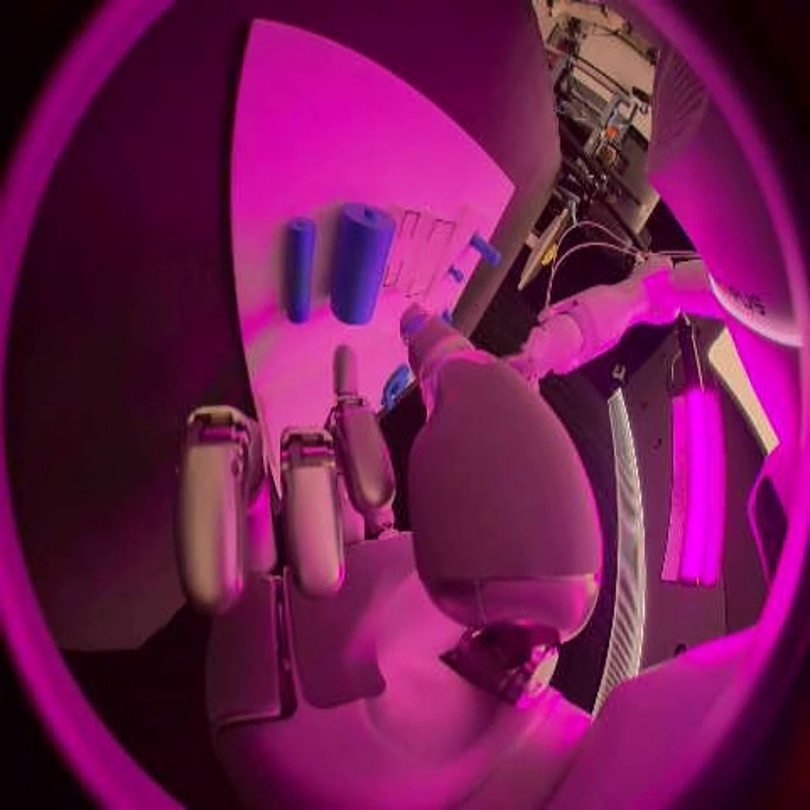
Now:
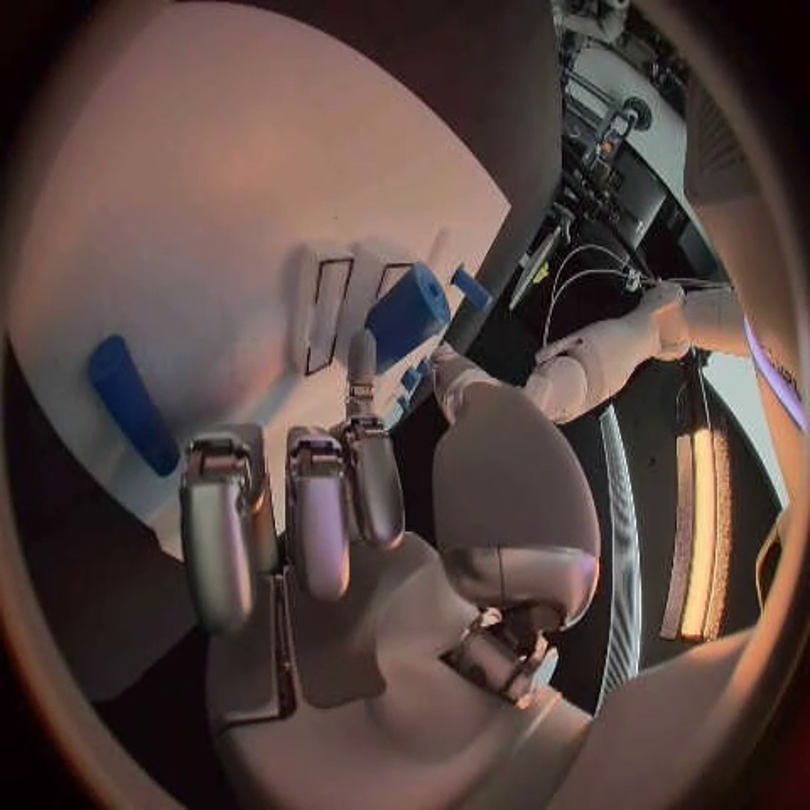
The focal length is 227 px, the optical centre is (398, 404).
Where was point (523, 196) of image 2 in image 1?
[526, 178]
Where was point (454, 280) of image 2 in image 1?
[472, 243]
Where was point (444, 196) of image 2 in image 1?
[466, 179]
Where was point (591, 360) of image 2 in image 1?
[586, 319]
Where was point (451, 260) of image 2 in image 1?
[468, 227]
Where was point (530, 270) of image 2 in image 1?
[538, 251]
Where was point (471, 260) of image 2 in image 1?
[484, 228]
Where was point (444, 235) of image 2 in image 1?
[465, 206]
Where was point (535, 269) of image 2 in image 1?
[543, 250]
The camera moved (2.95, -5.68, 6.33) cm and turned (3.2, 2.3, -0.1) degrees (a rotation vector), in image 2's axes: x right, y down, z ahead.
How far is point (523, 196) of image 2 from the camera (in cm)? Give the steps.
In image 1: (526, 178)
Lens distortion: too large to triangulate
Estimated depth ≈ 24.7 cm
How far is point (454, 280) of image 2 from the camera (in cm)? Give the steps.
In image 1: (472, 243)
Lens distortion: too large to triangulate
Estimated depth ≈ 21.4 cm
